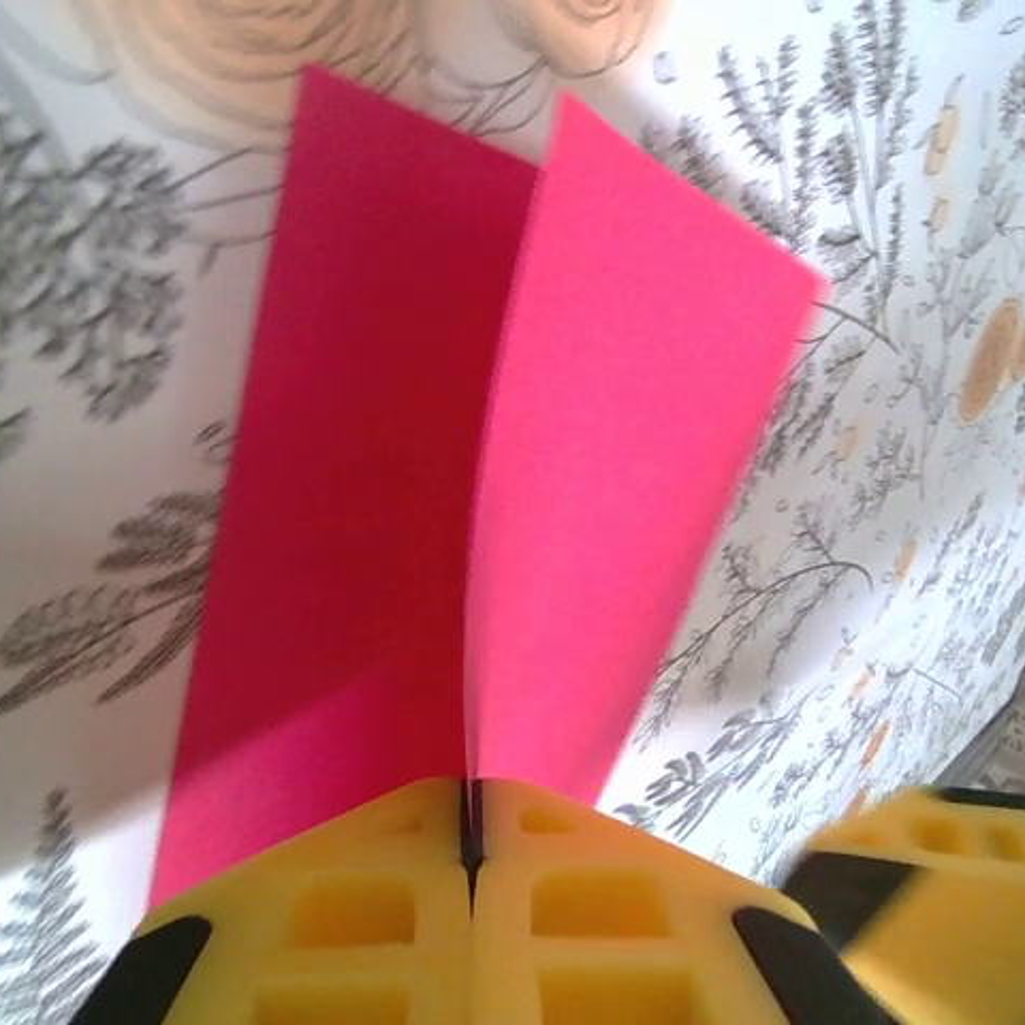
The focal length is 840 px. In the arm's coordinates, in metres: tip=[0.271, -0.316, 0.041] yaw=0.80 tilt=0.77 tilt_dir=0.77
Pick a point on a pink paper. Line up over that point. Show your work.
Pink paper: pixel (658, 314)
Going straight down, the gripper lands at: (340, 715)
Gap right in the image ≈ 0.062 m
Gap up in the image ≈ 0.042 m
Image right, in the arm's axes = (cos(yaw), sin(yaw)) = (cos(0.80), sin(0.80)) = (0.697, 0.717)
Image up, in the arm's axes = (-sin(yaw), cos(yaw)) = (-0.717, 0.697)
Move = gap right · image right + gap up · image up = 0.062 · (0.697, 0.717) + 0.042 · (-0.717, 0.697) = (0.013, 0.074) m
Goal = tip + move = (0.271, -0.316) + (0.013, 0.074) = (0.284, -0.242) m
Length of the move = √(0.013² + 0.074²) = 0.075 m
Lined up already (within 0.02 m)? 0.075 ≥ 0.02, so no
